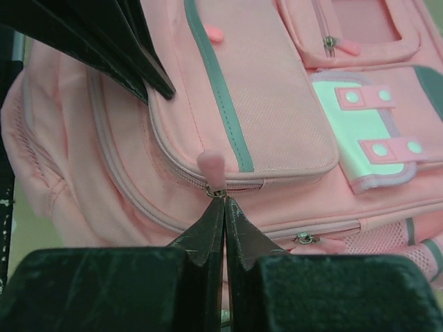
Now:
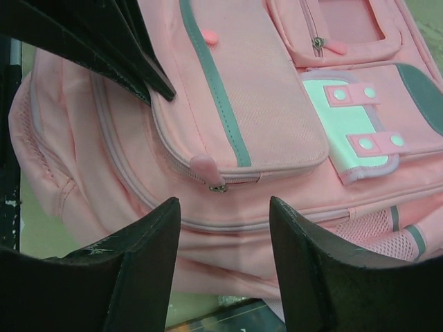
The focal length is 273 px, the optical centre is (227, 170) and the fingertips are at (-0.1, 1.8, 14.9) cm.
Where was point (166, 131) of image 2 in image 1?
[163, 132]
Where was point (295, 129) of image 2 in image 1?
[302, 133]
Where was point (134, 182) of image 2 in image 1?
[127, 186]
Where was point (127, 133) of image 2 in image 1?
[122, 133]
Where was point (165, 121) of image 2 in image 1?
[162, 121]
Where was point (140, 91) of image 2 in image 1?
[137, 88]
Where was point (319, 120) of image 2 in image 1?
[329, 123]
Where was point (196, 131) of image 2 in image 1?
[195, 132]
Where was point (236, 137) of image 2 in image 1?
[238, 141]
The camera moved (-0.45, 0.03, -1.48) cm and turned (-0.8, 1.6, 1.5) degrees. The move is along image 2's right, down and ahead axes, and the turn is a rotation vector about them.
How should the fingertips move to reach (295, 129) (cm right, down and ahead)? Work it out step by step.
Match in image 1: (302, 133)
Lens distortion: small
Corrected for the turn = (302, 133) rotated by (0.8, -1.6, -1.5) degrees = (293, 128)
Shift in x = 293 - 295 = -2 px, too small to triangulate
Depth ≈ 22.2 cm
Right of the camera = (x - centre x) * depth / focal length = (295 - 227) * 22.2 / 273 = 5.5 cm
Down from the camera = (y - centre y) * depth / focal length = (129 - 170) * 22.2 / 273 = -3.3 cm
From the fingertips = (right, down, depth) - fingertips = (5.5, -3.3, 22.2) - (-0.1, 1.8, 14.9) = (5.6, -5.1, 7.3) cm
If I closed now, would that point be between the fingertips? no
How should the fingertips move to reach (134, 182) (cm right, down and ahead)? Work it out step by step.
Match in image 1: (127, 186)
Lens distortion: small
Corrected for the turn = (127, 186) rotated by (0.8, -1.6, -1.5) degrees = (119, 185)
Shift in x = 119 - 134 = -15 px
Pixels from centre = 119 - 227 = -108 px
Depth = (focal length * move right - pixels from centre * move ahead) / shift = (273 * (-0.45) - (-108) * (-1.48)) / (-15) = (-122.85 - 159.84) / (-15) = -282.69 / (-15) = 18.8 cm
Right of the camera = (x - centre x) * depth / focal length = (134 - 227) * 18.8 / 273 = -6.4 cm
Down from the camera = (y - centre y) * depth / focal length = (182 - 170) * 18.8 / 273 = 0.8 cm
From the fingertips = (right, down, depth) - fingertips = (-6.4, 0.8, 18.8) - (-0.1, 1.8, 14.9) = (-6.3, -1.0, 3.9) cm
If I closed now, would that point be between the fingertips? no
